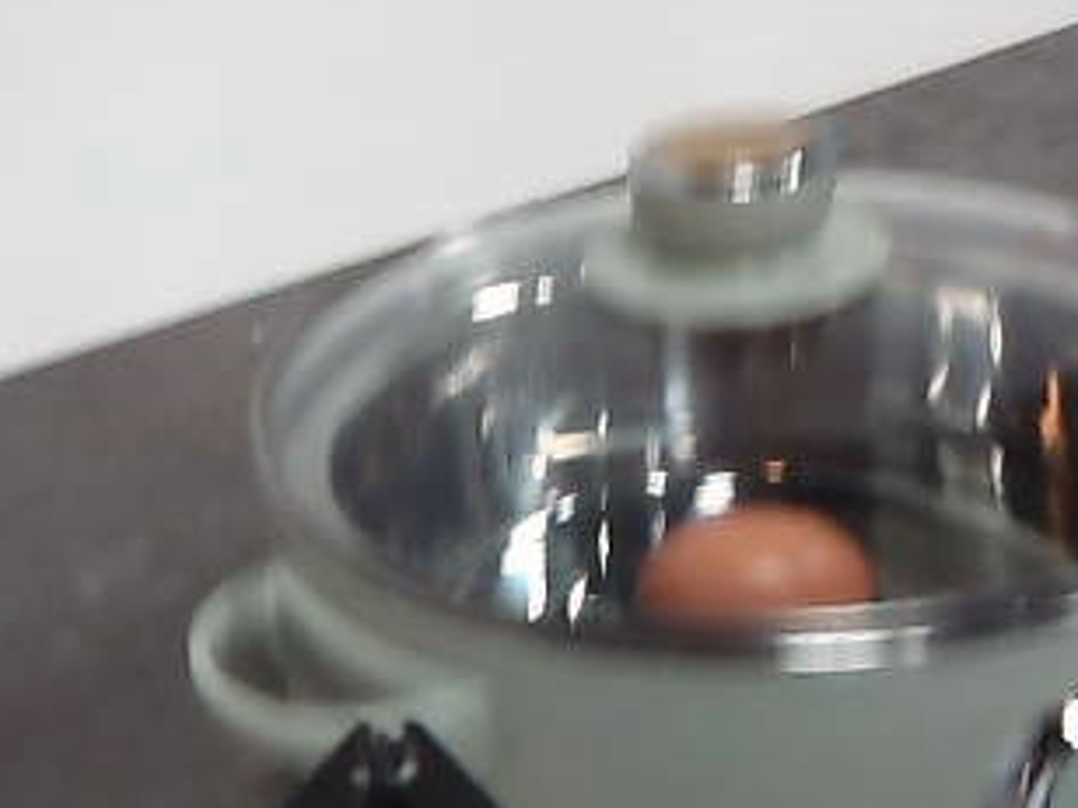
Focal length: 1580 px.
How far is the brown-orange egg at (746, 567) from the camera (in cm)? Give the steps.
Real span: about 5.8 cm
Opposite edges: (638, 594), (859, 540)
Span in the image = sqrt((859 - 638)^2 + (594 - 540)^2) = 228 px
Depth = focal length * real span / span in the image = 1580 * 5.8 / 228 = 40.2 cm
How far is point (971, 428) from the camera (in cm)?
44.8
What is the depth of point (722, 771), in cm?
29.0
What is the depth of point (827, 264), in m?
0.355
